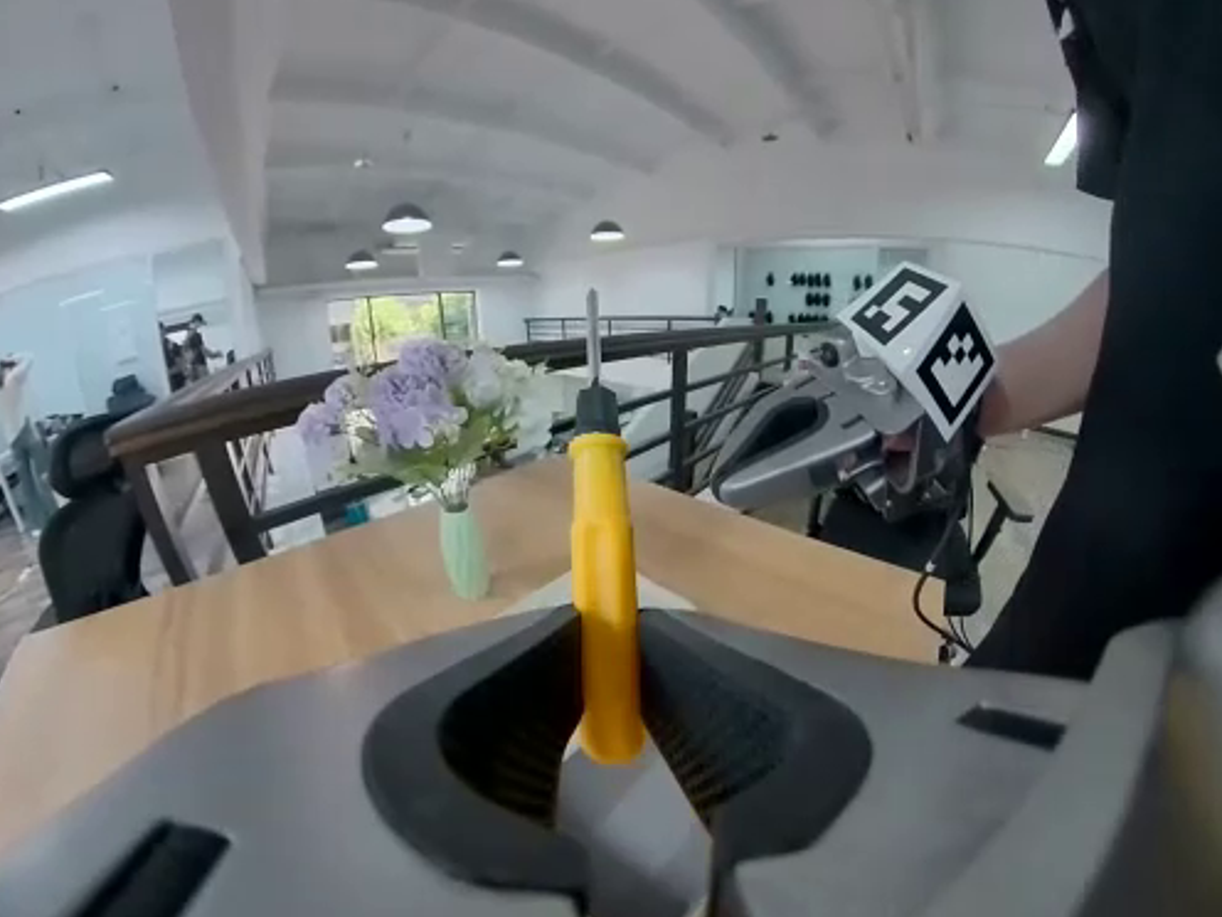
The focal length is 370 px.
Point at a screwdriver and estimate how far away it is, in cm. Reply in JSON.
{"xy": [604, 585], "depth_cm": 10.9}
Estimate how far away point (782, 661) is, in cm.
6.9
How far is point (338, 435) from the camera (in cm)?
30.5
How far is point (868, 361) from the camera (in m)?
0.22
